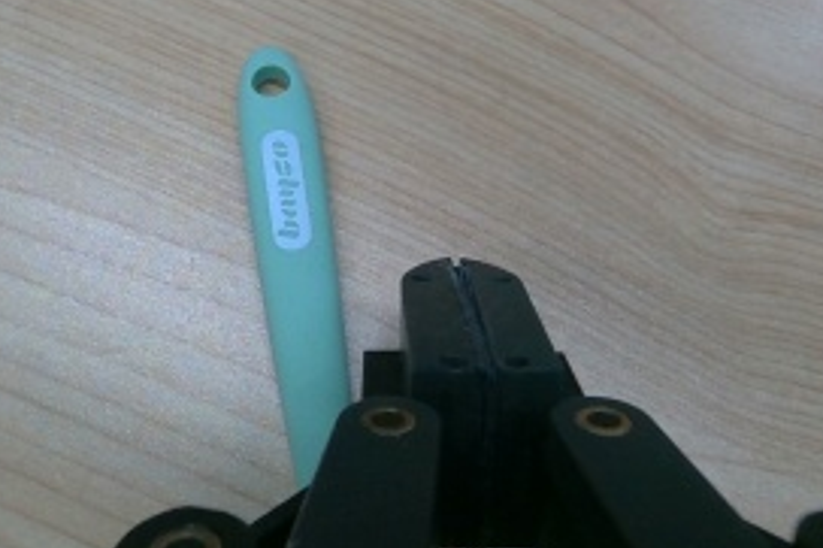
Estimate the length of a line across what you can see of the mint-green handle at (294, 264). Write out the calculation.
True span ≈ 1.4 cm
Edge pixels: (257, 269), (335, 259)
Apparent span = √((335 − 257)² + (269 − 259)²) = 79 px
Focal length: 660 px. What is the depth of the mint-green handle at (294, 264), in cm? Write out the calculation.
Distance = focal length × true span ÷ apparent span = 660 × 1.4 ÷ 79 = 11.7 cm
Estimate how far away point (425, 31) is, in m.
0.144
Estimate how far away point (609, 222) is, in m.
0.134
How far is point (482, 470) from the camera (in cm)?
7.9
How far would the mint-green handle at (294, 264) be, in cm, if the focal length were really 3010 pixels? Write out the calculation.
Distance = focal length × true span ÷ apparent span = 3010 × 1.4 ÷ 79 = 53.3 cm
